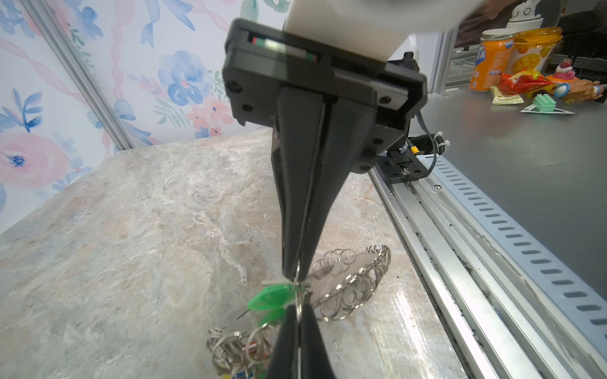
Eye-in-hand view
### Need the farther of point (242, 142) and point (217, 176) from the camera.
point (242, 142)

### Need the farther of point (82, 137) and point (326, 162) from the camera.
point (82, 137)

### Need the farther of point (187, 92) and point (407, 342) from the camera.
point (187, 92)

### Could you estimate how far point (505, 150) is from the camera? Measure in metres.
around 0.371 metres

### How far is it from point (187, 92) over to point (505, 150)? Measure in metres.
around 0.782 metres

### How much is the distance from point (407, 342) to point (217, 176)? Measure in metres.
around 0.412 metres

